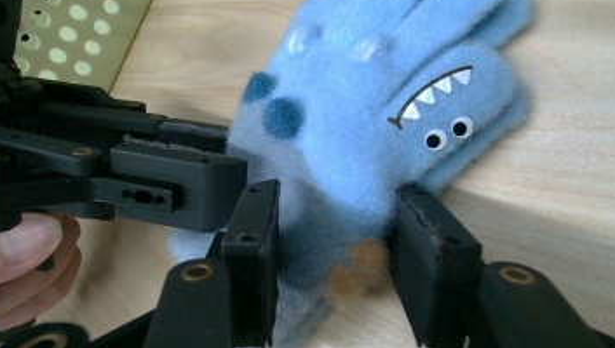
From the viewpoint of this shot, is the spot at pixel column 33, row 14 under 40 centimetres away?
yes
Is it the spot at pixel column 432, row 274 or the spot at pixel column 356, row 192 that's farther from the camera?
spot at pixel column 356, row 192
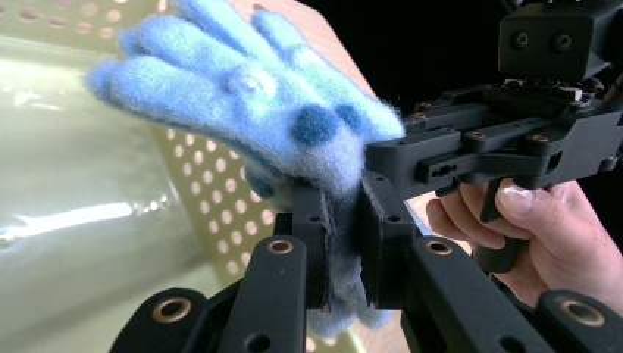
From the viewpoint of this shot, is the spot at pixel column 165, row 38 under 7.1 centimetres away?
no
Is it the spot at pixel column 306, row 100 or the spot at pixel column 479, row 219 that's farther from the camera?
spot at pixel column 479, row 219
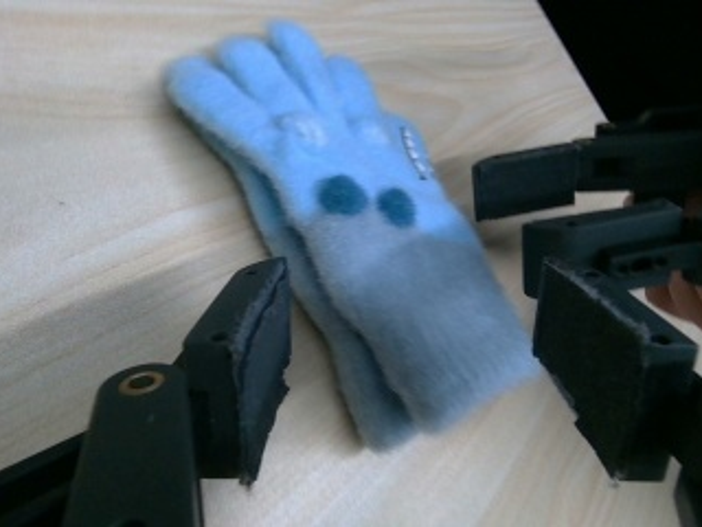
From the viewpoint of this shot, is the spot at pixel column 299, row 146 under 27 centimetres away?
yes
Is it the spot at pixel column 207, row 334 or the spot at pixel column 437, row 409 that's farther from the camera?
spot at pixel column 437, row 409
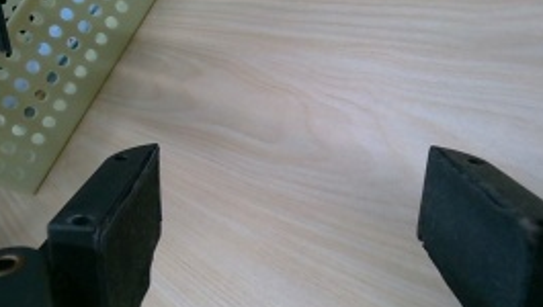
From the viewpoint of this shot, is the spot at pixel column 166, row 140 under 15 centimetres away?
no
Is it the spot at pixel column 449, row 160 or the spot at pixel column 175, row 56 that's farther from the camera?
spot at pixel column 175, row 56
